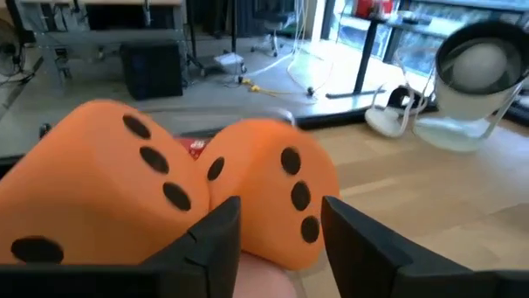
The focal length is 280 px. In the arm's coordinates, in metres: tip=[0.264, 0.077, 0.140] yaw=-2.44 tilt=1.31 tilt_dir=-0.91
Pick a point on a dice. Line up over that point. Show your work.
Dice: pixel (102, 175)
Where the gripper would land: (254, 287)
Offset right in the image ≈ -0.072 m
Offset up in the image ≈ 0.012 m
Image right, in the arm's axes = (cos(yaw), sin(yaw)) = (cos(-2.44), sin(-2.44)) = (-0.764, -0.645)
Image up, in the arm's axes = (-sin(yaw), cos(yaw)) = (0.645, -0.764)
Move = offset right × image right + offset up × image up = -0.072 × (-0.764, -0.645) + 0.012 × (0.645, -0.764) = (0.063, 0.037) m
New position = tip + move = (0.264, 0.077) + (0.063, 0.037) = (0.327, 0.114) m
Distance to move = √(0.063² + 0.037²) = 0.073 m
Lined up before moving (within 0.02 m)? 0.073 ≥ 0.02, so no
